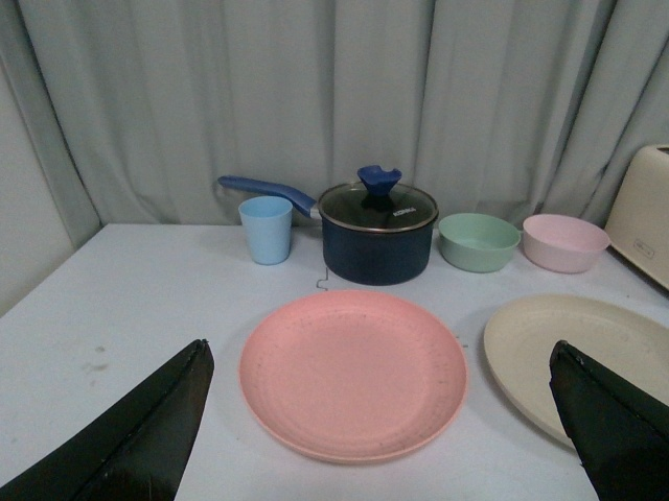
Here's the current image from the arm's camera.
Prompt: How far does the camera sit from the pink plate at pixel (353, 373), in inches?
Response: 17.5 inches.

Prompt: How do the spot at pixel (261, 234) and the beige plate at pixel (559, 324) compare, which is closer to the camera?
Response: The beige plate at pixel (559, 324), by the look of it.

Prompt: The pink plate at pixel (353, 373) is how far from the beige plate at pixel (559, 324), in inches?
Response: It's about 9.9 inches.

